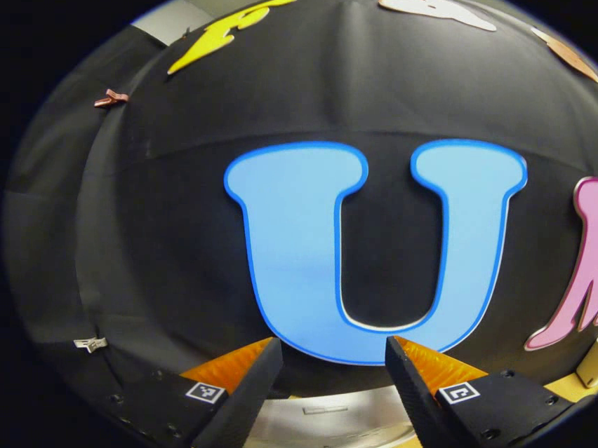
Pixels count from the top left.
Taking the spot at (286,270) as the closer one, how much farther is the spot at (174,227)?
=> About 7.2 cm.
the depth at the spot at (222,295)?
=> Around 30.7 cm.
what's the real distance the spot at (228,369) to the spot at (382,267)
=> Close to 18.5 cm.
